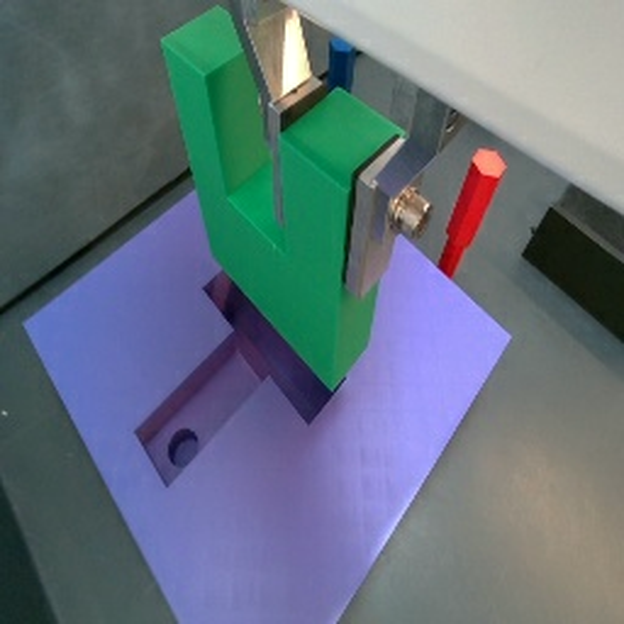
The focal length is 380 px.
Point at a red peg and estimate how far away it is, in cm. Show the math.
Position in the image: (486, 169)
Opposite edges: (456, 207), (480, 218)
Size in the image = sqrt((480 - 456)^2 + (218 - 207)^2) = 26 px
True size: about 1.8 cm
Distance = focal length * true size / size in the image = 380 * 1.8 / 26 = 26.3 cm
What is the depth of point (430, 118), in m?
0.099
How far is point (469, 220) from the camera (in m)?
0.280
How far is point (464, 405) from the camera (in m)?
0.233
